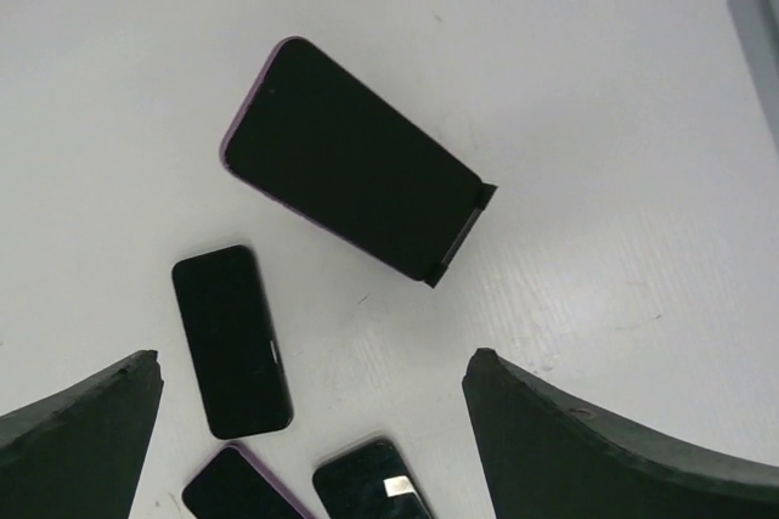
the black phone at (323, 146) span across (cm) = 7.0
